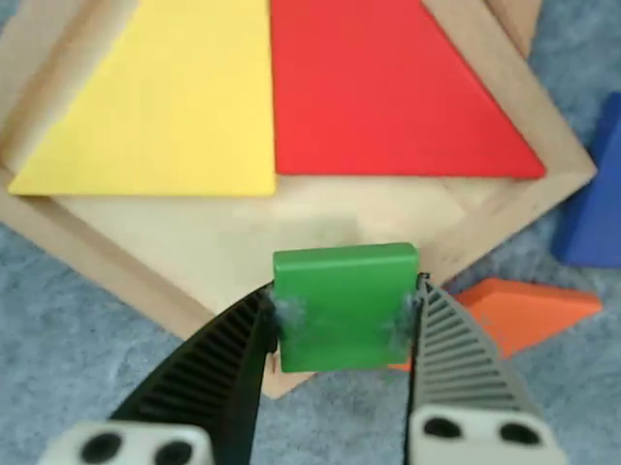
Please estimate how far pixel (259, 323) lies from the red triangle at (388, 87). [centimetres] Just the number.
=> 6.4
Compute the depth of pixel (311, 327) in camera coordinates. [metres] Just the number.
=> 0.116
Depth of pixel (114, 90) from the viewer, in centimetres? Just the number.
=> 9.9
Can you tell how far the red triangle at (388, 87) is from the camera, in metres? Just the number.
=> 0.099
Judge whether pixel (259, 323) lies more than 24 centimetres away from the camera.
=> No
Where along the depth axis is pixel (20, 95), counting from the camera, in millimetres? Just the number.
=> 99
